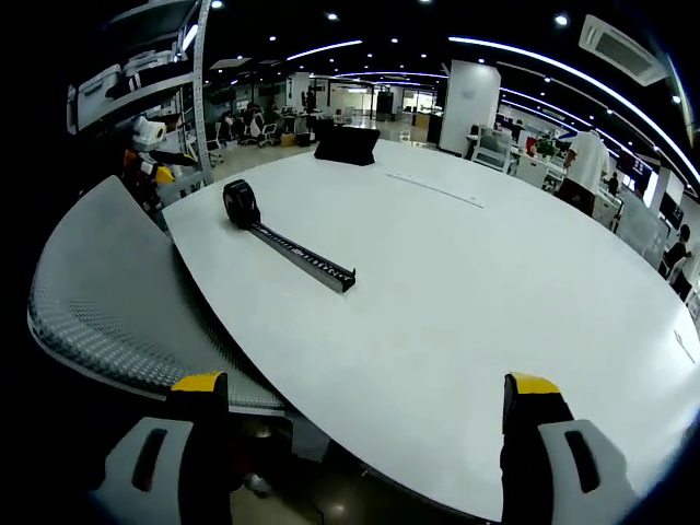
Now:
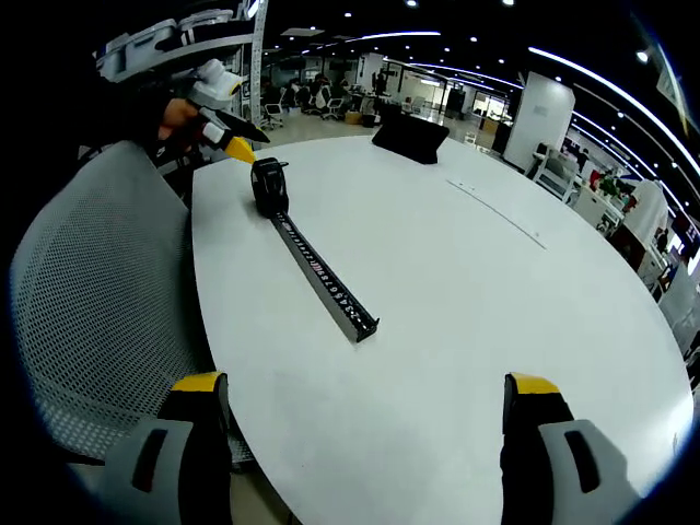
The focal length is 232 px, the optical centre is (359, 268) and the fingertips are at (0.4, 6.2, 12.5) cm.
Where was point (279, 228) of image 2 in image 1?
[257, 234]
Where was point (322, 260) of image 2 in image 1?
[300, 247]
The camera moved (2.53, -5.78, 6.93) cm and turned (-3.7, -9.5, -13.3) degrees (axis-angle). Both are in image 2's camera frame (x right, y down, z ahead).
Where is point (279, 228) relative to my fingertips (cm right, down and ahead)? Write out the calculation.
Match in image 1: (257, 234)
Lens distortion: too large to triangulate
Depth ≈ 32.4 cm
Right of the camera ≈ -11.8 cm
Down from the camera ≈ -6.0 cm
Offset = (right, down, depth) - fingertips = (-11.8, -6.0, 32.4) - (0.4, 6.2, 12.5) = (-12.2, -12.2, 19.9) cm
Between the fingers? no
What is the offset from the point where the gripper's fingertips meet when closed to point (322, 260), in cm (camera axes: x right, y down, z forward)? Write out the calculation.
Match in image 1: (300, 247)
Lens distortion: small
Without the rotation = (300, 247) rotated by (3.7, 9.5, 13.3) degrees = (347, 224)
Disparity in y = 224 - 260 = -36 px
Pixels from centre = 224 - 268 = -44 px
Depth = (focal length * move down - pixels from centre * move ahead) / disparity = (232 * (-5.78) - (-44) * 6.93) / (-36) = (-1340.96 - (-304.92)) / (-36) = -1036.04 / (-36) = 28.8 cm
Right of the camera = (x - centre x) * depth / focal length = (322 - 359) * 28.8 / 232 = -4.6 cm
Down from the camera = (y - centre y) * depth / focal length = (260 - 268) * 28.8 / 232 = -1.0 cm
Offset = (right, down, depth) - fingertips = (-4.6, -1.0, 28.8) - (0.4, 6.2, 12.5) = (-5.0, -7.2, 16.3) cm
Between the fingers? no
